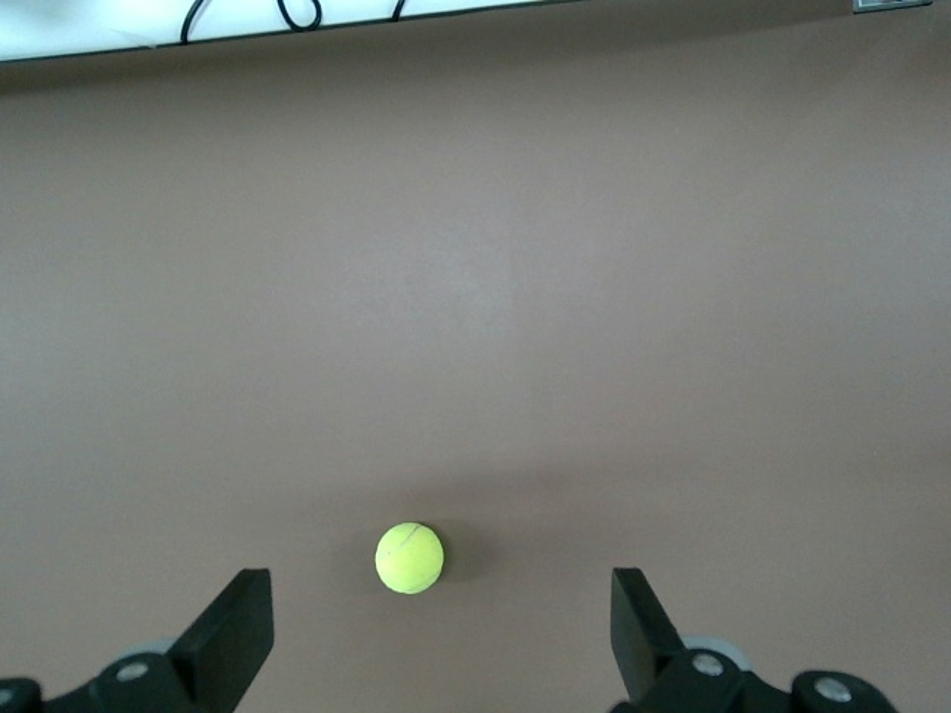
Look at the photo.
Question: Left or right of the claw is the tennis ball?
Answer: From what I can see, left.

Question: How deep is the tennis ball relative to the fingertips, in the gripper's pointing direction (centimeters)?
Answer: Close to 37.6 cm.

